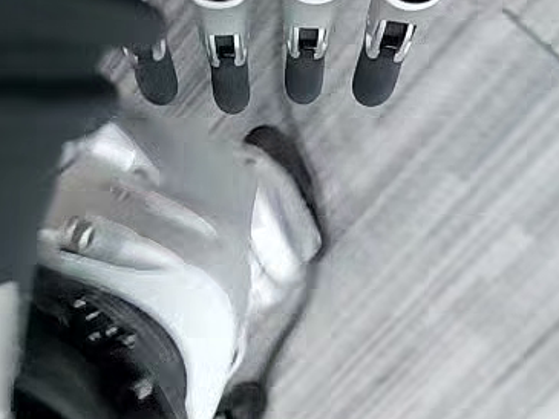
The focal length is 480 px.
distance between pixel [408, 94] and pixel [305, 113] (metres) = 0.13
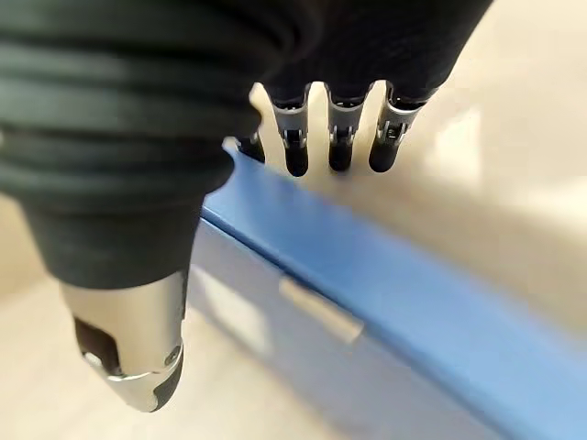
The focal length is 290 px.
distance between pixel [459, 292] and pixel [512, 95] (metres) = 0.09
